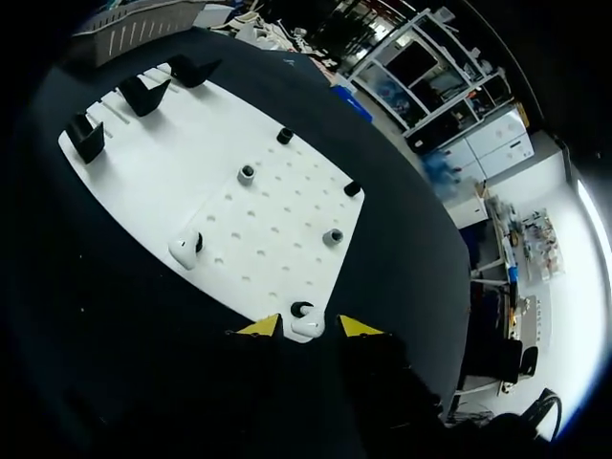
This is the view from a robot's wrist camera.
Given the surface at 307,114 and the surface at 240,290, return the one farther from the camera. the surface at 307,114
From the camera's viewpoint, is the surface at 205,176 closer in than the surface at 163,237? no
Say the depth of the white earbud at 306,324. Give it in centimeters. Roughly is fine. around 10cm
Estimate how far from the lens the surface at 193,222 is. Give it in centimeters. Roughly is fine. around 11cm
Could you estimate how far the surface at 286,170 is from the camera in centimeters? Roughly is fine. around 16cm
